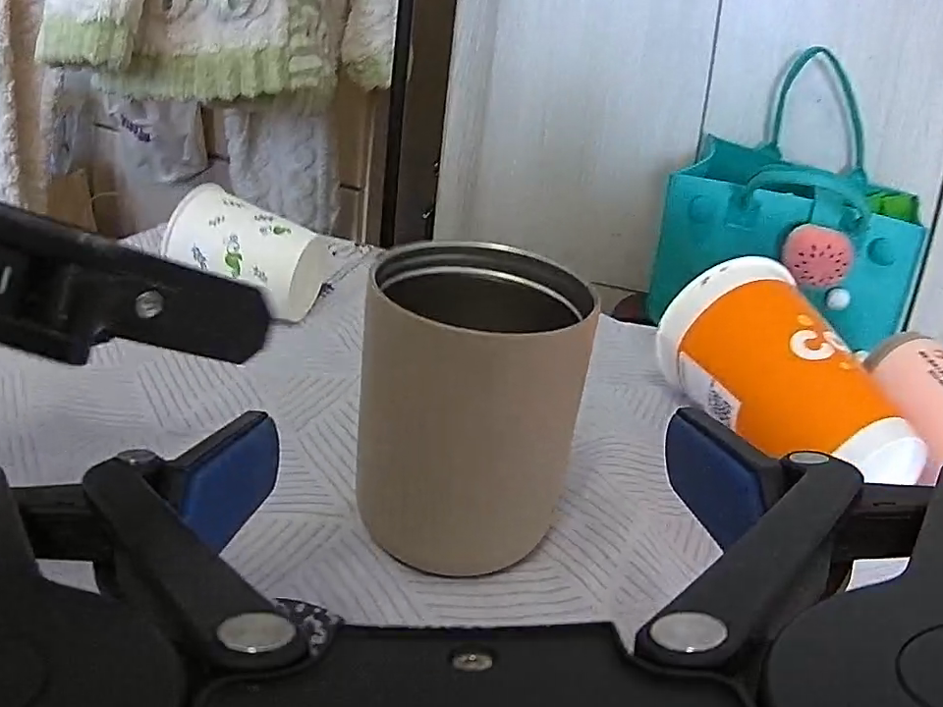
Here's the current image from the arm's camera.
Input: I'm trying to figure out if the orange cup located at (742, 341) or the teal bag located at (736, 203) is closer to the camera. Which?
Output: The orange cup.
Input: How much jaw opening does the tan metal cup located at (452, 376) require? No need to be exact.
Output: Around 69 millimetres.
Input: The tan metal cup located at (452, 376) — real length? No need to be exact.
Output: Around 117 millimetres.
